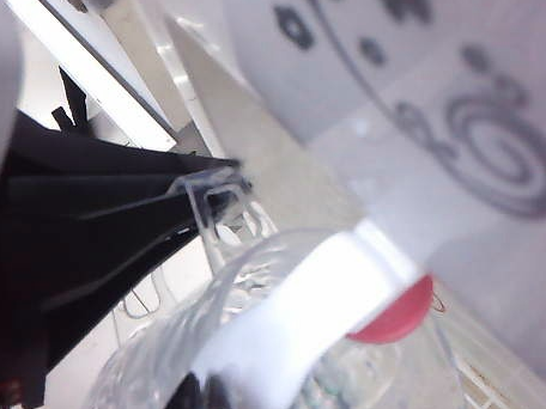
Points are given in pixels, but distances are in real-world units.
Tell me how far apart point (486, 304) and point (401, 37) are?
0.133 ft

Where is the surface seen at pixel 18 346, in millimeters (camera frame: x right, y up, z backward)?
(-49, -27, -105)

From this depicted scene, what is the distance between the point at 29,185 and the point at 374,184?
92 mm

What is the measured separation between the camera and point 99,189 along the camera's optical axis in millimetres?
140

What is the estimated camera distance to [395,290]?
0.093 metres

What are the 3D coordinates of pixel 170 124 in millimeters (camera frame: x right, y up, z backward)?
(-74, 58, -389)

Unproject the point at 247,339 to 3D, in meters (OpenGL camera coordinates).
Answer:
(-0.004, -0.022, -0.089)

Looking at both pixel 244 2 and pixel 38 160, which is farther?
pixel 38 160

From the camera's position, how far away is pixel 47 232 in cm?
12.2

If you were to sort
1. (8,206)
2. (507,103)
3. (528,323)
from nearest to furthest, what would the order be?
(507,103) < (528,323) < (8,206)

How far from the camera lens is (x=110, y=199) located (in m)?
0.141

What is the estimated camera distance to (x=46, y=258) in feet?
0.388

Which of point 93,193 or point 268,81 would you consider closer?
point 268,81

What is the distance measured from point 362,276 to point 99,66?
1.255 ft

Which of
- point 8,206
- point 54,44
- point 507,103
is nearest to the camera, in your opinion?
point 507,103

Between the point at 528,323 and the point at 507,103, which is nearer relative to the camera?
the point at 507,103

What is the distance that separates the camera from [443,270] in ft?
0.248

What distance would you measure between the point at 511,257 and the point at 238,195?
0.369 feet

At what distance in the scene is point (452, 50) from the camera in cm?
4.3

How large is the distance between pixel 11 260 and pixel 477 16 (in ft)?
0.336

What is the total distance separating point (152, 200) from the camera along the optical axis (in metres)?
0.146

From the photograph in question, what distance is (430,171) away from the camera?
0.059m

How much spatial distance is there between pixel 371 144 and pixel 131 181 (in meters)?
0.094
